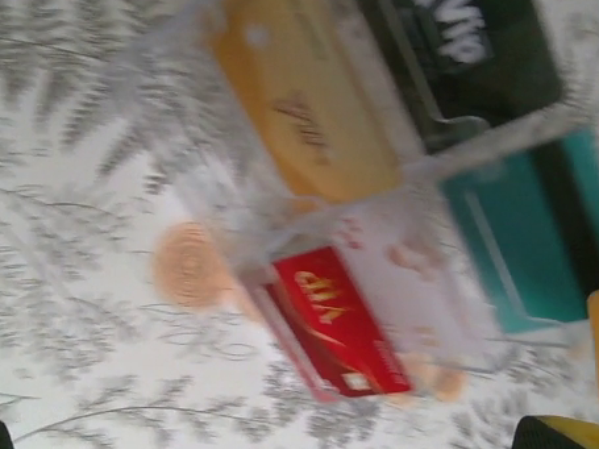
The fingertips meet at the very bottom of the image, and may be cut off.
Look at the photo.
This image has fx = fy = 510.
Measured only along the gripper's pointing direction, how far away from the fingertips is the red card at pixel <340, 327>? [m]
0.130 metres.
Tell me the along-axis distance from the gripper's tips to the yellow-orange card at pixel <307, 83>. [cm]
13.3 centimetres.
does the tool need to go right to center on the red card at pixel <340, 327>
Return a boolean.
True
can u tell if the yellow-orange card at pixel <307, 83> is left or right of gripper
Right.
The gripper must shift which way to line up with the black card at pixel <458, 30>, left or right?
Right.
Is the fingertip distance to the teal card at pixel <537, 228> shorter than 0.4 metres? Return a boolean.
True
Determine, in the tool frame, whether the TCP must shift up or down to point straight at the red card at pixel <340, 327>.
Down.
